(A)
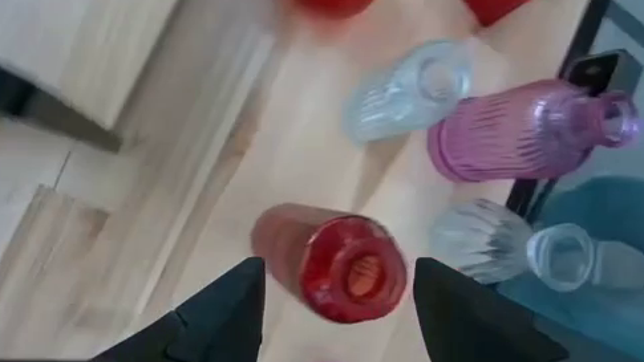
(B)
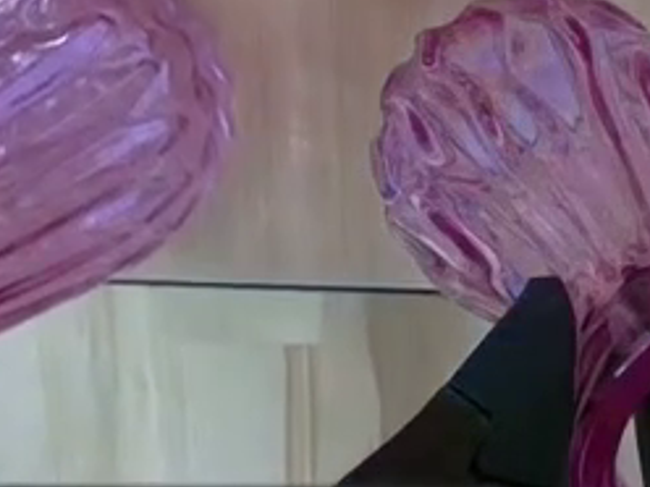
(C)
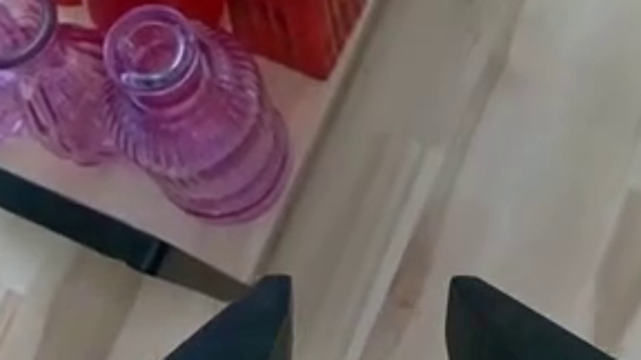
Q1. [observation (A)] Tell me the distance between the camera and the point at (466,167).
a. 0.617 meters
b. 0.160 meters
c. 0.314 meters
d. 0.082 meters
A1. c. 0.314 meters

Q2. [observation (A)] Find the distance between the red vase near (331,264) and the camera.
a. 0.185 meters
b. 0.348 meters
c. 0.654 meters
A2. a. 0.185 meters

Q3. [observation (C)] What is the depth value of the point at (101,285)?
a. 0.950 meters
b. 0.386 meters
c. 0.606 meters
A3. b. 0.386 meters

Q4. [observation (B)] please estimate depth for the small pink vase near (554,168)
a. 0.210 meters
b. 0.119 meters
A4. b. 0.119 meters

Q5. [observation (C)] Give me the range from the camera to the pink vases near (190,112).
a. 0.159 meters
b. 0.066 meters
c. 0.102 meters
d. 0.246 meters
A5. d. 0.246 meters

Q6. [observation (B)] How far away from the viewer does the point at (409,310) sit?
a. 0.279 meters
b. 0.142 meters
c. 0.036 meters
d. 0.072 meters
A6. a. 0.279 meters

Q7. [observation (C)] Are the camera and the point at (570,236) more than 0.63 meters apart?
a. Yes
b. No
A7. b. No

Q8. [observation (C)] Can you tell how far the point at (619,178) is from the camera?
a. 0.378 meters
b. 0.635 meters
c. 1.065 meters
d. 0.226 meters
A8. a. 0.378 meters

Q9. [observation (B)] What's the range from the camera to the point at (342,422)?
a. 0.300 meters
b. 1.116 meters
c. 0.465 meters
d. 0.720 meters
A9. a. 0.300 meters

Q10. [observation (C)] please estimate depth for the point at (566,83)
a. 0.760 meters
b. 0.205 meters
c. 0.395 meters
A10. c. 0.395 meters

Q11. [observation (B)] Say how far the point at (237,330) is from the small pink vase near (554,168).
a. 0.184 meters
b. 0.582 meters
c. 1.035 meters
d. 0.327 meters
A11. a. 0.184 meters

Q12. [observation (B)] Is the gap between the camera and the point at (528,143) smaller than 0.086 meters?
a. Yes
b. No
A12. b. No

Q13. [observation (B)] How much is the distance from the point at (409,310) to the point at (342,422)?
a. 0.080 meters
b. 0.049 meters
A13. b. 0.049 meters

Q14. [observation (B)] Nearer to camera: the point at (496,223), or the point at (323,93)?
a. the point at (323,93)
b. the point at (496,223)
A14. b. the point at (496,223)

